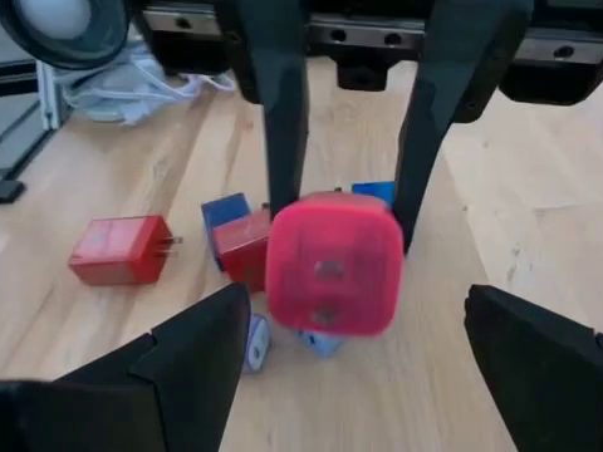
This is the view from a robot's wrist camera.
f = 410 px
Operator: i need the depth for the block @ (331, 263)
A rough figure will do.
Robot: roughly 10 cm
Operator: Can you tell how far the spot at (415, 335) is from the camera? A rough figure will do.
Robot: roughly 23 cm
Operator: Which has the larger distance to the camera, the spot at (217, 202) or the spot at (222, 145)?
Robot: the spot at (222, 145)
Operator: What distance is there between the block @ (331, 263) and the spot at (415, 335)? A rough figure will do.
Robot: roughly 15 cm
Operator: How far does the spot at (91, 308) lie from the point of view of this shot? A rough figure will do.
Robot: roughly 28 cm
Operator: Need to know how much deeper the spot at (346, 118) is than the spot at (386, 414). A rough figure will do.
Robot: roughly 21 cm
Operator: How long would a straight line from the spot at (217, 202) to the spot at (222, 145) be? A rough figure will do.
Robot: roughly 11 cm
